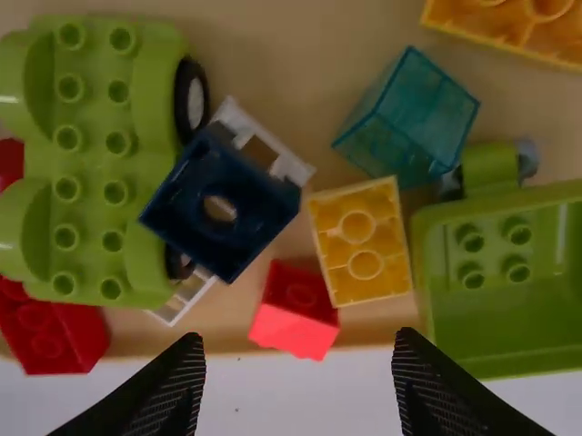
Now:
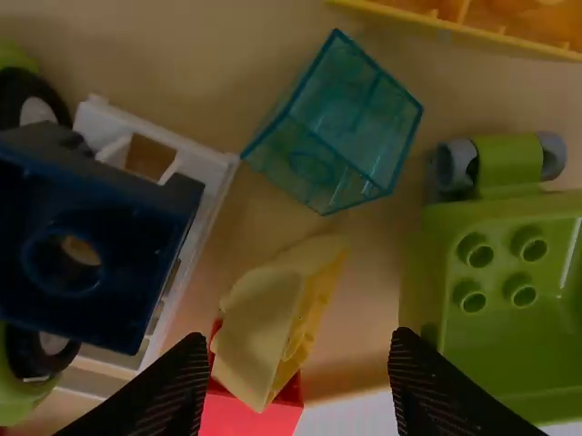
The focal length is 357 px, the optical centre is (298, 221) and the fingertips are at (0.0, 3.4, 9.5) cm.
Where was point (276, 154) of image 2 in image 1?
[360, 144]
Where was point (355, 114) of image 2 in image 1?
[424, 110]
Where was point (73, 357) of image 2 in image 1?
[193, 272]
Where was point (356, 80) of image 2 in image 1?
[424, 83]
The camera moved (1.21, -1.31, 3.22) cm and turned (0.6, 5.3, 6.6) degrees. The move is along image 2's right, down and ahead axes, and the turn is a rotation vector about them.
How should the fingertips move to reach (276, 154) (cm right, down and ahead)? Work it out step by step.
Match in image 1: (360, 144)
Lens distortion: small
Corrected for the turn = (360, 144) rotated by (-0.6, -5.3, -6.6) degrees = (318, 144)
Parallax in x = 318 - 276 = 42 px
Pixels from centre = 318 - 298 = 20 px
Depth = (focal length * move right - pixels from centre * move ahead) / parallax = (357 * 1.21 - 20 * 3.22) / 42 = (431.97 - 64.4) / 42 = 367.57 / 42 = 8.8 cm
Right of the camera = (x - centre x) * depth / focal length = (276 - 298) * 8.8 / 357 = -0.5 cm
Down from the camera = (y - centre y) * depth / focal length = (154 - 221) * 8.8 / 357 = -1.7 cm
From the fingertips = (right, down, depth) - fingertips = (-0.5, -1.7, 8.8) - (0.0, 3.4, 9.5) = (-0.5, -5.1, -0.7) cm
Between the fingers? no
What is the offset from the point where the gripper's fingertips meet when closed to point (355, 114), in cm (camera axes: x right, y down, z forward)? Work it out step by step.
Match in image 1: (424, 110)
Lens distortion: small
Corrected for the turn = (424, 110) rotated by (-0.6, -5.3, -6.6) degrees = (375, 105)
Parallax in x = 375 - 355 = 20 px
Pixels from centre = 375 - 298 = 77 px
Depth = (focal length * move right - pixels from centre * move ahead) / parallax = (357 * 1.21 - 77 * 3.22) / 20 = (431.97 - 247.94) / 20 = 184.03 / 20 = 9.2 cm
Right of the camera = (x - centre x) * depth / focal length = (355 - 298) * 9.2 / 357 = 1.5 cm
Down from the camera = (y - centre y) * depth / focal length = (114 - 221) * 9.2 / 357 = -2.8 cm
From the fingertips = (right, down, depth) - fingertips = (1.5, -2.8, 9.2) - (0.0, 3.4, 9.5) = (1.5, -6.2, -0.3) cm
Between the fingers? no
